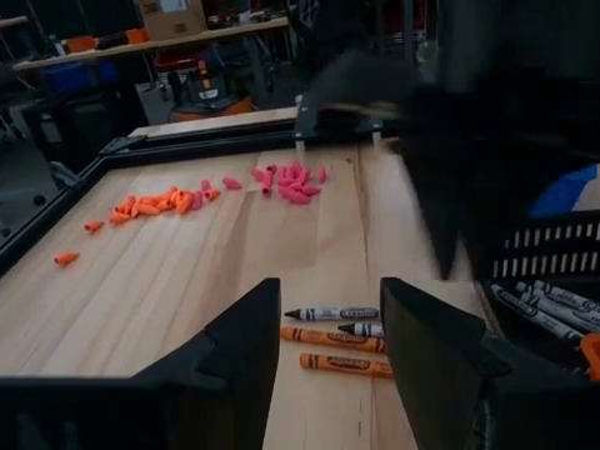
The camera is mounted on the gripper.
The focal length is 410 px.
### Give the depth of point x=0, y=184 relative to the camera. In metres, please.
Estimated at 2.93 m.

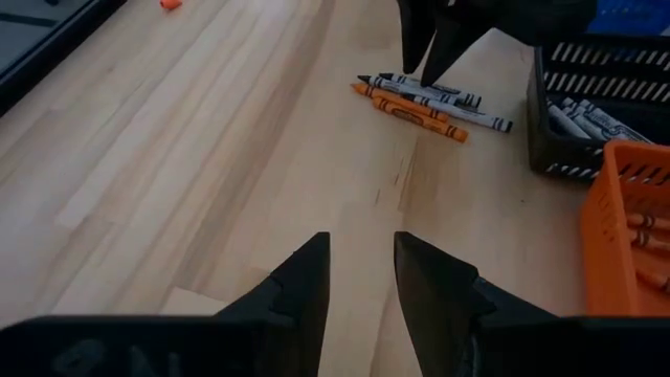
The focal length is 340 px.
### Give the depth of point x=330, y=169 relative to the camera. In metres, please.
Estimated at 0.26 m.

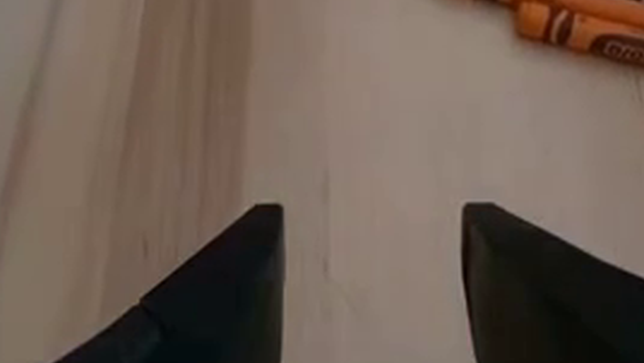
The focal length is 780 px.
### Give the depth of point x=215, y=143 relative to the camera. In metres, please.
Estimated at 0.18 m.

